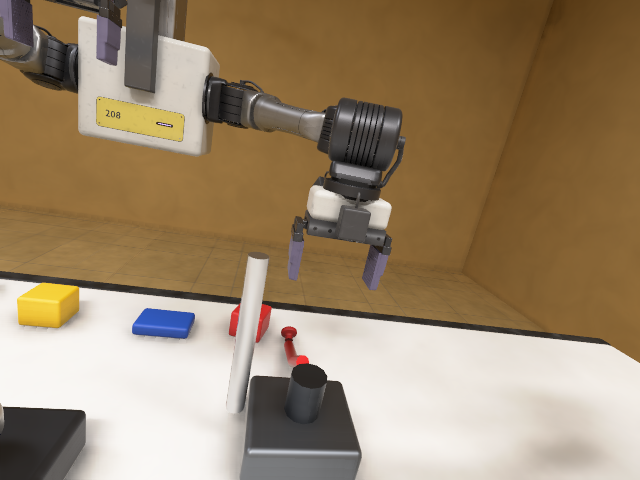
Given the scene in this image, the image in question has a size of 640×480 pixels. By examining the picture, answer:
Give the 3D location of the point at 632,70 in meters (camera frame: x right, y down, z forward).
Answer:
(2.592, -1.406, 2.672)

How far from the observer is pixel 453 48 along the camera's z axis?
359.4cm

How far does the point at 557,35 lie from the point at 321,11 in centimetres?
255.2

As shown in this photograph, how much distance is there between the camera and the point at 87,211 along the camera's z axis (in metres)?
3.555

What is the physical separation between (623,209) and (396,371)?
10.095 ft

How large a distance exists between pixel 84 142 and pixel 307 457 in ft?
13.367

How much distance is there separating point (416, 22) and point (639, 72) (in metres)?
2.026

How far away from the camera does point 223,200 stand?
12.226 feet

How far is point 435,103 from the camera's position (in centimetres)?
374.2

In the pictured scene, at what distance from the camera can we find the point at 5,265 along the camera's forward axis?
2.297 meters

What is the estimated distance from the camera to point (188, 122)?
84.7 cm

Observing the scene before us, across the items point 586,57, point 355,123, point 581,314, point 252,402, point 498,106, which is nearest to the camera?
point 355,123

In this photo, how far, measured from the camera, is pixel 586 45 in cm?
311.7

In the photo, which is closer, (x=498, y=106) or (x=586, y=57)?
(x=586, y=57)

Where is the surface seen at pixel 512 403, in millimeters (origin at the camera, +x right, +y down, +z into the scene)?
(338, 287, 566)

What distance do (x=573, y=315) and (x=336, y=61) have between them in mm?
3367

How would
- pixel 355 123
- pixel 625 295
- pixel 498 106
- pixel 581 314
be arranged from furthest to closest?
pixel 498 106 > pixel 581 314 > pixel 625 295 > pixel 355 123

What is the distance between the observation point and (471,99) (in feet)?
12.425

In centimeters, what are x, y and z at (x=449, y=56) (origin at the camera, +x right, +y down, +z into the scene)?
(145.2, -205.8, 361.3)

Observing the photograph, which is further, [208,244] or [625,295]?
[208,244]

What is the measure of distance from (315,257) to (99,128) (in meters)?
3.094

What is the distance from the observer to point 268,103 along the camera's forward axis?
78.5cm
